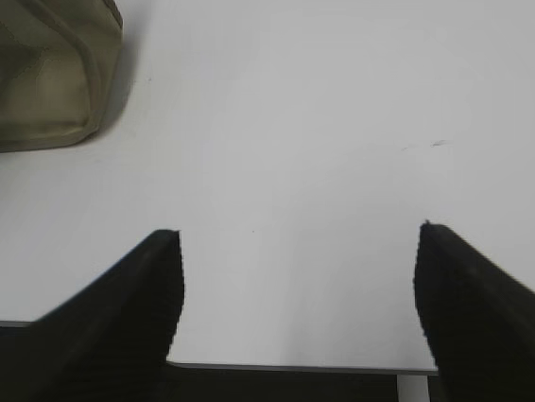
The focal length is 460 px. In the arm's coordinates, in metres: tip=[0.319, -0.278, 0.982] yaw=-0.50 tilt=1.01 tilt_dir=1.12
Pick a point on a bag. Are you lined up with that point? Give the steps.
Bag: at (60, 15)
Spot straight below the gripper: (320, 393)
Offset right in the image ≈ -0.195 m
Offset up in the image ≈ 0.266 m
Image right, in the arm's axes = (cos(yaw), sin(yaw)) = (cos(-0.50), sin(-0.50)) = (0.878, -0.479)
Image up, in the arm's axes = (-sin(yaw), cos(yaw)) = (0.479, 0.878)
Move = offset right × image right + offset up × image up = -0.195 × (0.878, -0.479) + 0.266 × (0.479, 0.878) = (-0.044, 0.327) m
Target = tip + move = (0.319, -0.278) + (-0.044, 0.327) = (0.275, 0.049) m
Distance to move = √((-0.044)² + 0.327²) = 0.330 m
Lined up (within 0.02 m)? 0.330 ≥ 0.02, so no
